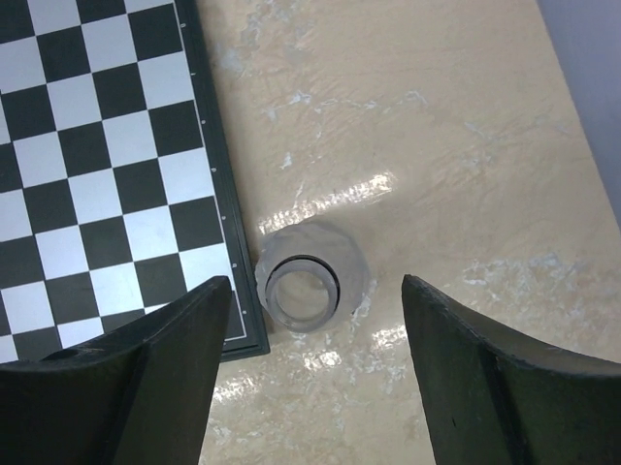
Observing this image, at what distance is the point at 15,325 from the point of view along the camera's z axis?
0.946 ft

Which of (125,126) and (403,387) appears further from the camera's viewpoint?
(403,387)

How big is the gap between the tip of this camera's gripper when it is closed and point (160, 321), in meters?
0.065

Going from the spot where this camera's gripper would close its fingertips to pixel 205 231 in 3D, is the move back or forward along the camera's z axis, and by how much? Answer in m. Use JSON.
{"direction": "forward", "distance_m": 0.129}

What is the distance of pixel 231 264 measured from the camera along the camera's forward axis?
0.279 m

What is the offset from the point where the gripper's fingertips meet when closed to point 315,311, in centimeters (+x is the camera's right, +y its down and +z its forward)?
(0.0, 1.1, 0.4)

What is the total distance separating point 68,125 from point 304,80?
0.178 meters

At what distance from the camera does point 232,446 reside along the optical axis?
1.005ft

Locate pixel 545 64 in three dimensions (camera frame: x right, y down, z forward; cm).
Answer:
(17.0, -13.0, 28.2)

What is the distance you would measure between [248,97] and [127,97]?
88mm

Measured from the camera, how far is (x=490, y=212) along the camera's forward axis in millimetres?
289

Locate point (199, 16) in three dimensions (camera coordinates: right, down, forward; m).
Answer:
(-0.086, -0.160, 0.272)

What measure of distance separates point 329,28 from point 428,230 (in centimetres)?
17.1

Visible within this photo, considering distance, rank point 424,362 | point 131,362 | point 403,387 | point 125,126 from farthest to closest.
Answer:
point 403,387 → point 125,126 → point 424,362 → point 131,362

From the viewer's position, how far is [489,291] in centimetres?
29.2

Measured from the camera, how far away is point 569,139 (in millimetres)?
284

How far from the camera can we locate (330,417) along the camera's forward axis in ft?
0.990

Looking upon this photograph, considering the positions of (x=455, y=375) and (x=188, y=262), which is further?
(x=188, y=262)

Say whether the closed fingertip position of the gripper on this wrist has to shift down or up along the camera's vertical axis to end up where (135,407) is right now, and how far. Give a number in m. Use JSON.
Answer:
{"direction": "down", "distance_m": 0.017}

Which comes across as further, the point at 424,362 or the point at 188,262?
the point at 188,262

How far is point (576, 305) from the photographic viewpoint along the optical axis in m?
0.289

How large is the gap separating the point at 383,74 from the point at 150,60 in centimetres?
17.2

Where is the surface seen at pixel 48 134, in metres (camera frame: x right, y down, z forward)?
(-0.201, -0.078, 0.280)

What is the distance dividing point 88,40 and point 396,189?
252mm

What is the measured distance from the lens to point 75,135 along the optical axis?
10.99 inches

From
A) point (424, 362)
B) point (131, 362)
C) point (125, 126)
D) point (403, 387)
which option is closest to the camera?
point (131, 362)

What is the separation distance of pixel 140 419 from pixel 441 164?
0.264 m
